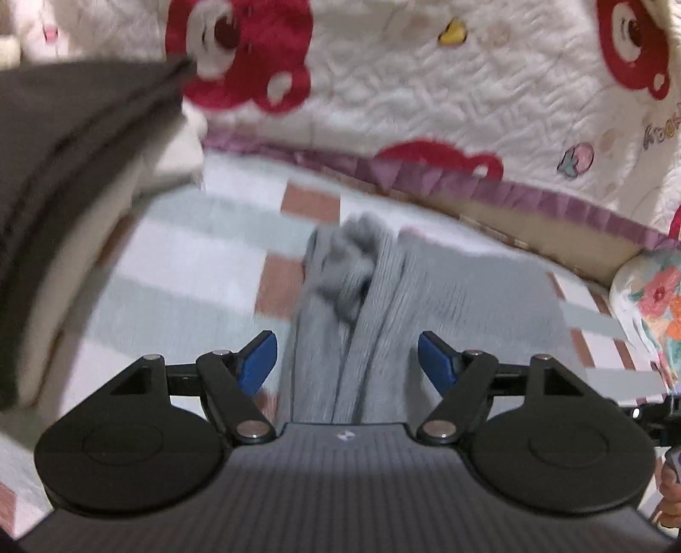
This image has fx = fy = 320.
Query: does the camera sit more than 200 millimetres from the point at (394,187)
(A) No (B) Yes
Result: (B)
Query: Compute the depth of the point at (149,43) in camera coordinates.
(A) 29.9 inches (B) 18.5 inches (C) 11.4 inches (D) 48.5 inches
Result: (C)
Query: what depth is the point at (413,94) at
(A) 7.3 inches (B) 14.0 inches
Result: (B)
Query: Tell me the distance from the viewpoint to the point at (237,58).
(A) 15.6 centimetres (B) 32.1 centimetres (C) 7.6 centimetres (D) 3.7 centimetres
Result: (B)
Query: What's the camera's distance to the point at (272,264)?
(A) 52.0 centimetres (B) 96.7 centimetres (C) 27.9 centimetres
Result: (C)
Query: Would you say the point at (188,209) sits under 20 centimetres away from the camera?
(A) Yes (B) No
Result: (B)
